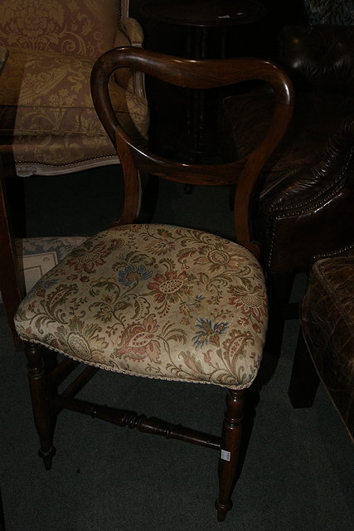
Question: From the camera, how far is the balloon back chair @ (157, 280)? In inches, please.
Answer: It's 69.1 in away.

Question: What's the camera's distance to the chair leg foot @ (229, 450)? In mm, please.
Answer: I'd estimate 1730 mm.

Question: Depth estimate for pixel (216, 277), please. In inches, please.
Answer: Looks like 69.2 in.

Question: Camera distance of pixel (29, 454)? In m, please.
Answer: 2.004 m or so.

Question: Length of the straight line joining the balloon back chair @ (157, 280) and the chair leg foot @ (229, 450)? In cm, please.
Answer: roughly 41.2 cm

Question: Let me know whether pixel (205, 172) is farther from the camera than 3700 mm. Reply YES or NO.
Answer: NO

